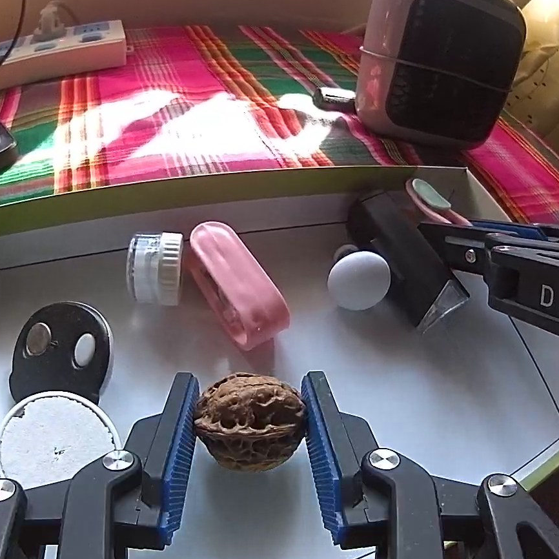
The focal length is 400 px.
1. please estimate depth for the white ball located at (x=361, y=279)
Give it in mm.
151 mm
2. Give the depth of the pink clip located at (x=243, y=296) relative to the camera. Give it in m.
0.134 m
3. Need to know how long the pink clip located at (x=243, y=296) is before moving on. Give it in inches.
1.9 in
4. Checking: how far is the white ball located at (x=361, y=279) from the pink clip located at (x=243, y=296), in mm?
50 mm
